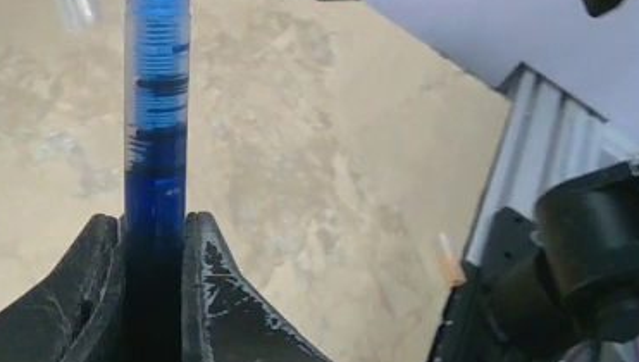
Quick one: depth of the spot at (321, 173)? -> 57.3 cm
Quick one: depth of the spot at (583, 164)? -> 72.0 cm
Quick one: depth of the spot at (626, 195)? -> 46.6 cm
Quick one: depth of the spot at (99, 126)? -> 49.8 cm
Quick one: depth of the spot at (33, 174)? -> 45.4 cm
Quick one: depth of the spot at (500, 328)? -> 54.3 cm
